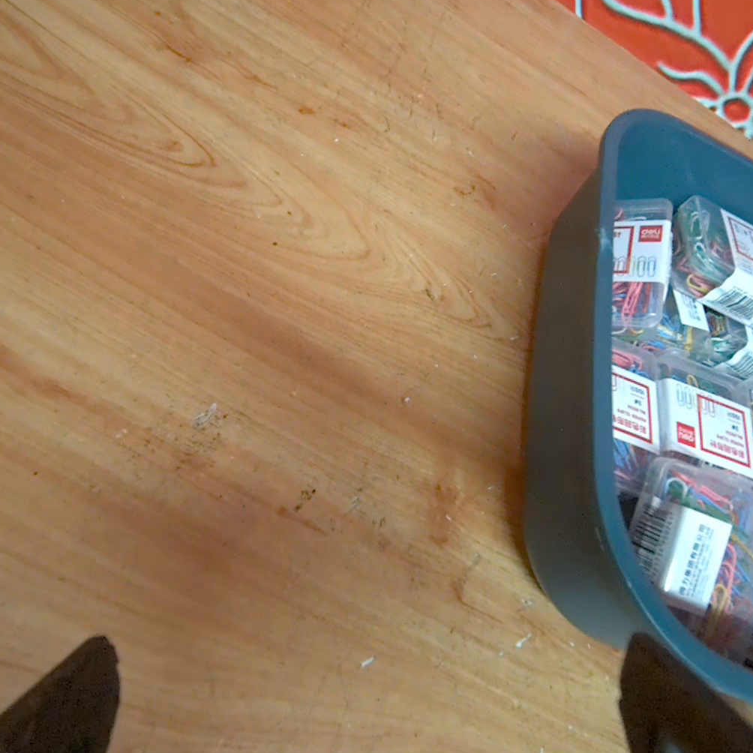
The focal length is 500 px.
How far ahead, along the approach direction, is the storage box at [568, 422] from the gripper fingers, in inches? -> 4.0
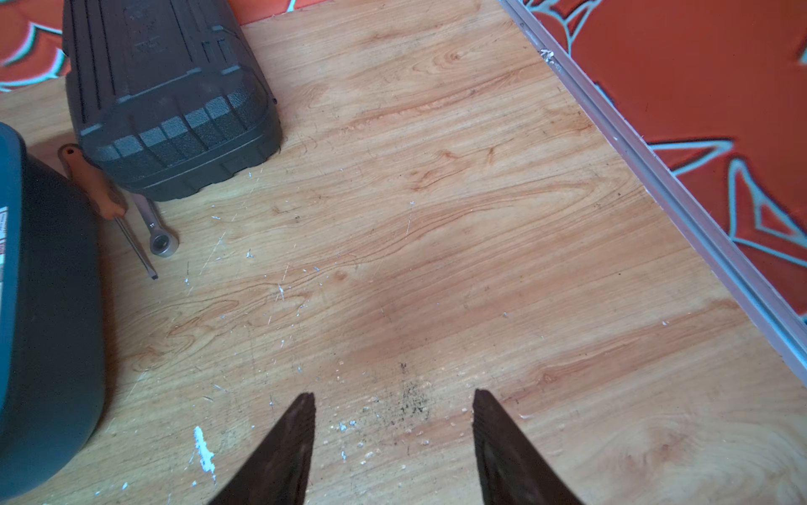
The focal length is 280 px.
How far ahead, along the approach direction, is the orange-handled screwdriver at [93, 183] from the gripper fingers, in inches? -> 7.2
